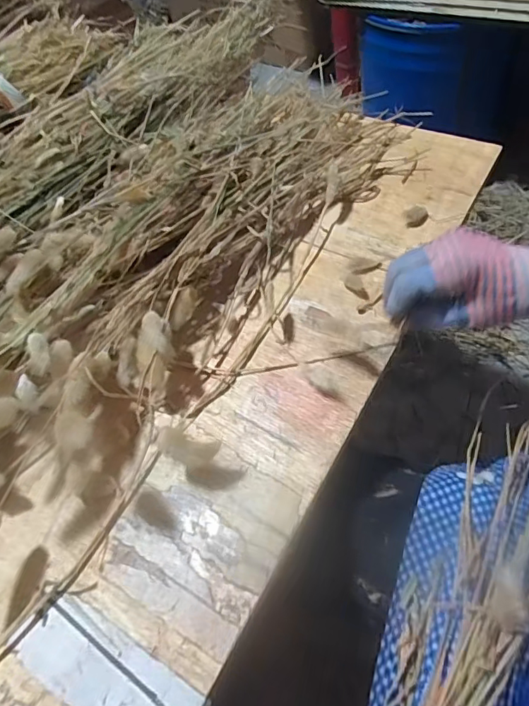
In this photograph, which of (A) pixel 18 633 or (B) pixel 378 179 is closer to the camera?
(A) pixel 18 633

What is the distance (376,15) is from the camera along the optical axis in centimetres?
89.1

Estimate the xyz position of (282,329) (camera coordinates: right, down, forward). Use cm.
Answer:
(1.9, -2.5, 42.3)

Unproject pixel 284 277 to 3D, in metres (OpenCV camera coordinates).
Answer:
(0.022, -0.076, 0.455)

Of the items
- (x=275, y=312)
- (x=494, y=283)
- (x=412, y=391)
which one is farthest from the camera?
(x=412, y=391)

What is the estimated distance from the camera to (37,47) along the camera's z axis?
0.581 meters

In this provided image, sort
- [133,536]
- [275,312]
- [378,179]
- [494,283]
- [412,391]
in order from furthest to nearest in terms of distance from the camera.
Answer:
[412,391], [378,179], [275,312], [133,536], [494,283]

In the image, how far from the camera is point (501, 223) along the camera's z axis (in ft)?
3.602

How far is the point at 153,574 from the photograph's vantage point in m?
0.351

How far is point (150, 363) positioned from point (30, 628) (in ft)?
0.538

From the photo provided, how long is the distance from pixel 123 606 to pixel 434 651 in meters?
0.200

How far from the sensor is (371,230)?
46.5 centimetres

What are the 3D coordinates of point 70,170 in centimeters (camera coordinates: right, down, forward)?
(-19.0, -18.7, 48.4)

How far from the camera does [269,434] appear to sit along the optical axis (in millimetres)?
382

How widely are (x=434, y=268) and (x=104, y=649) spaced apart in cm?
30.9

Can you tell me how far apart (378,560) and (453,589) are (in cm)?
5.7

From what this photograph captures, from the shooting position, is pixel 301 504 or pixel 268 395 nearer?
pixel 301 504

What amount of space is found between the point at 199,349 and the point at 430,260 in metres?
0.206

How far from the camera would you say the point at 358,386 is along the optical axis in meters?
0.385

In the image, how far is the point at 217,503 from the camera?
365 millimetres

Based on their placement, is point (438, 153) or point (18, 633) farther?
point (438, 153)

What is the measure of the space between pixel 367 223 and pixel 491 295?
0.175m

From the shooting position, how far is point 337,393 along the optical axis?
38.4 centimetres
